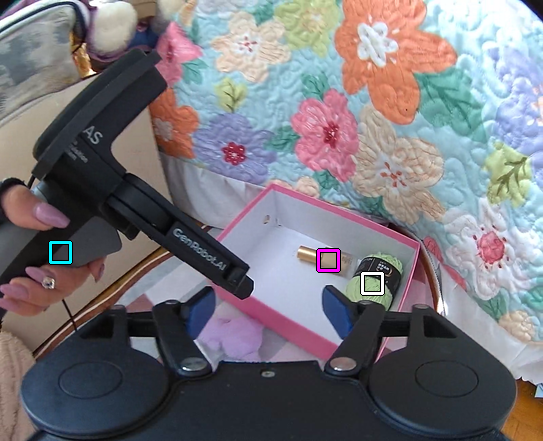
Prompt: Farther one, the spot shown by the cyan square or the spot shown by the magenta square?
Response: the spot shown by the magenta square

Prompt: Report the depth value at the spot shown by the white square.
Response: 13.9 inches

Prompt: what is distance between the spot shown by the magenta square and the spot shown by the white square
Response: 4.1 inches

